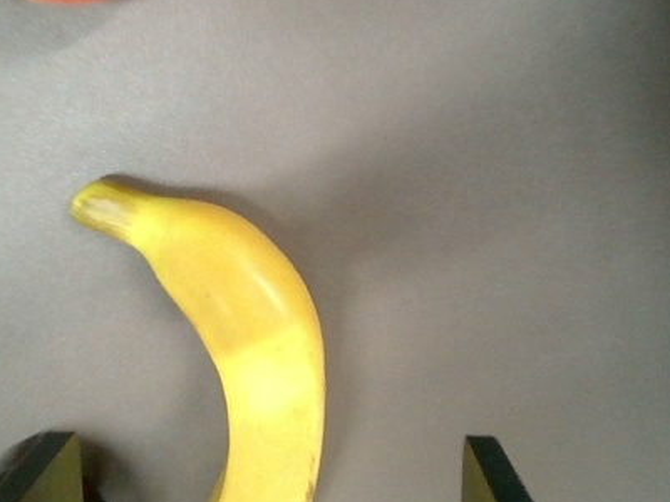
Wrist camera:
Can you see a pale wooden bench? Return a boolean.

False

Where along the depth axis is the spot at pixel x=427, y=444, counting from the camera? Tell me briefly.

About 26.3 cm from the camera.

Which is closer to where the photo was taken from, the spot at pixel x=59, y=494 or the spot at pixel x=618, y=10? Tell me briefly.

The spot at pixel x=59, y=494, it seems.

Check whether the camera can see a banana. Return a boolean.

True

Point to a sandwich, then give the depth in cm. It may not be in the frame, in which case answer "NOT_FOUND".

NOT_FOUND

